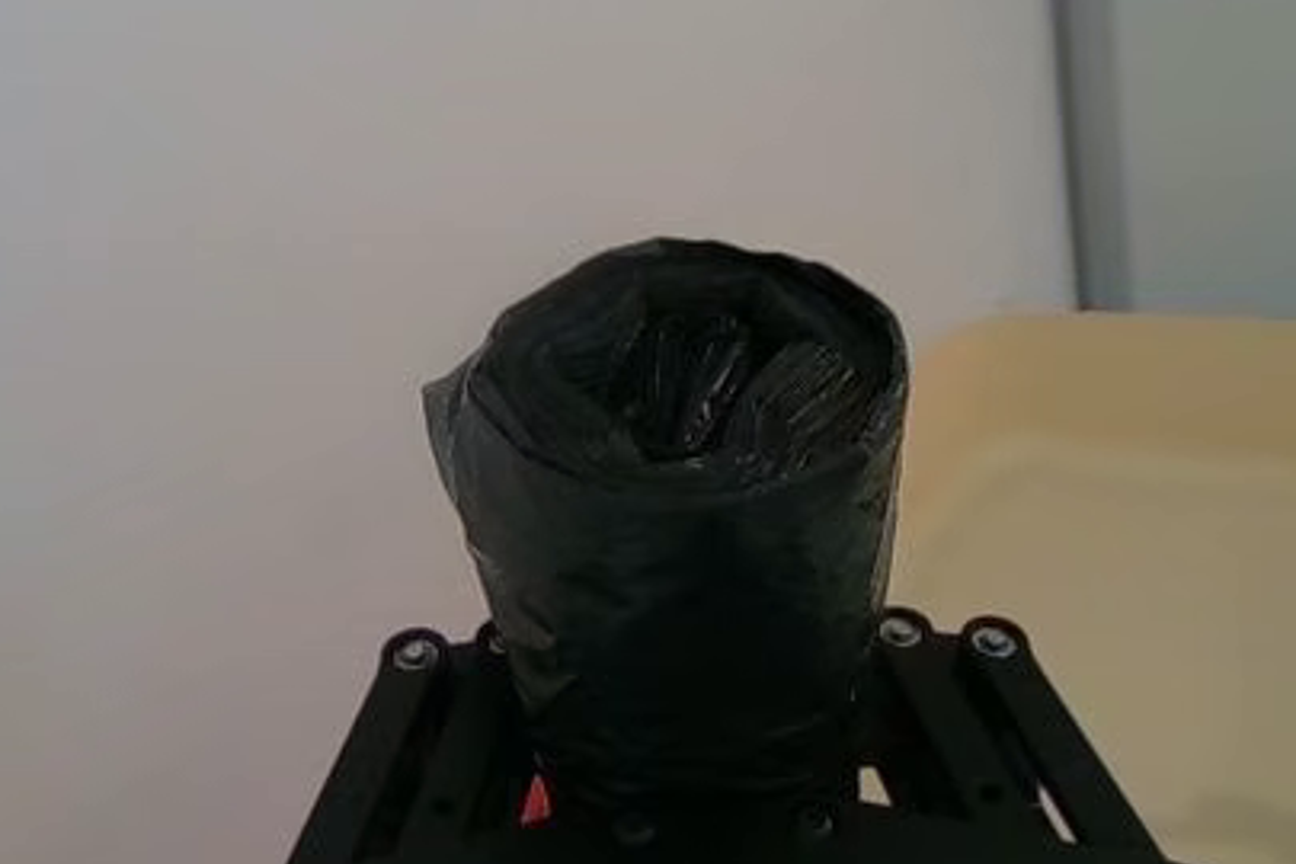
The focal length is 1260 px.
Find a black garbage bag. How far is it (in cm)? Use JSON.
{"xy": [734, 497], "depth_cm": 10.4}
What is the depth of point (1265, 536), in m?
0.552
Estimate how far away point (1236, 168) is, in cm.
79.5
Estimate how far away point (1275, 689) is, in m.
0.468
